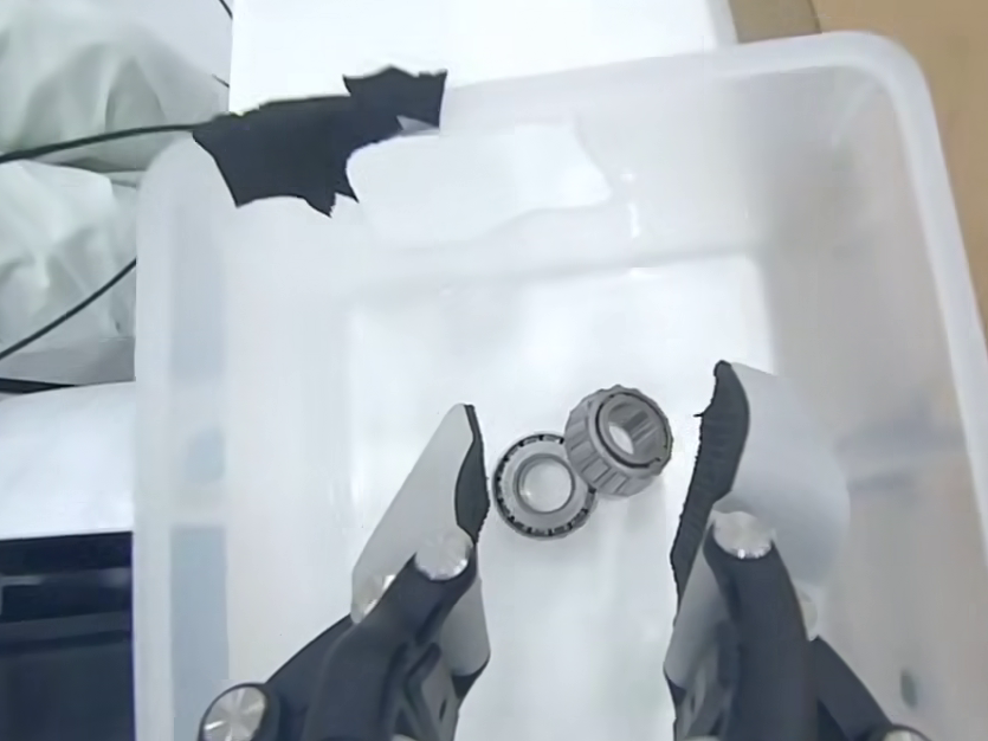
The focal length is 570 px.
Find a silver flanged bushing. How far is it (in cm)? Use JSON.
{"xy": [619, 439], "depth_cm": 19.1}
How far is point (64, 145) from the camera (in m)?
0.427
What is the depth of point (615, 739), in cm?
19.8
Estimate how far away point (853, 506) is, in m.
0.171
